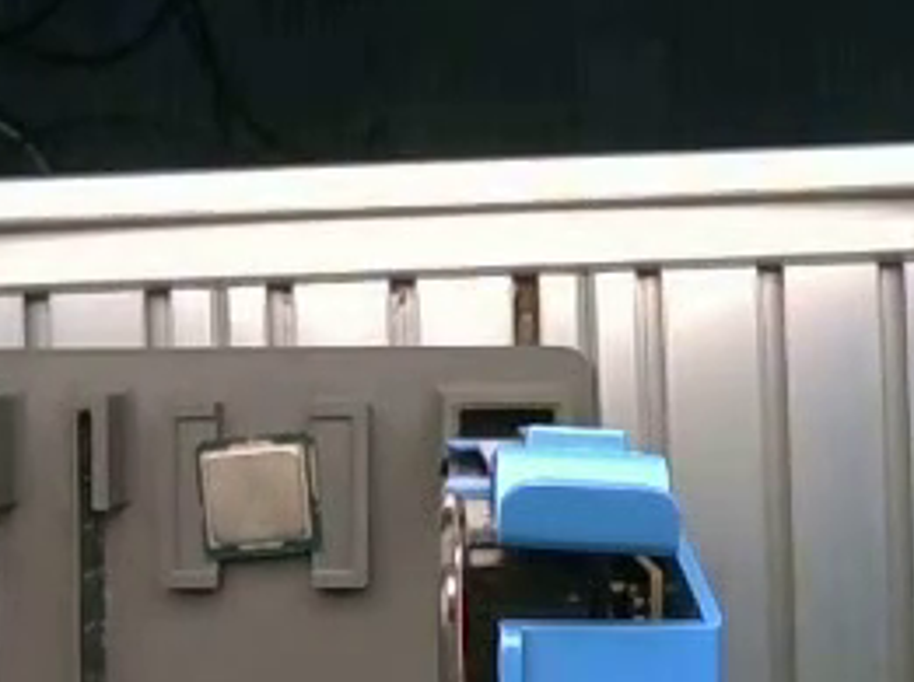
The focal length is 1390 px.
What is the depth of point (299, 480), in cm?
43.1
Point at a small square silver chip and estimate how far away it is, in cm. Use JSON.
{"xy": [253, 480], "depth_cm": 43.1}
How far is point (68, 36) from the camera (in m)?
1.283
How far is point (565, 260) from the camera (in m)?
0.452
